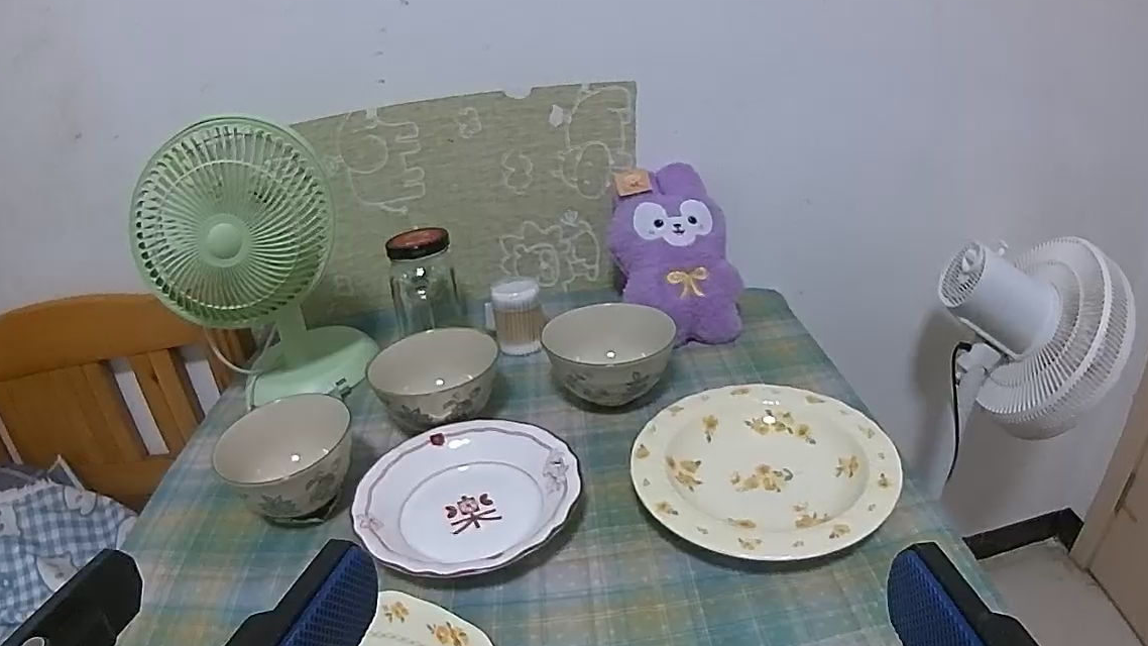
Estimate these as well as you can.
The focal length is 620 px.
Which has the larger depth value, the green fan @ (229, 204) or the white fan @ (1047, 313)? Reply in plain English. -> The white fan, by depth.
For a 4.9 centimeters opening, is the purple plush toy @ (666, 235) narrow enough? -> nope
How far is the purple plush toy @ (666, 235) located from the green fan @ (229, 204)? Reply in plain English. -> approx 45.0 centimeters
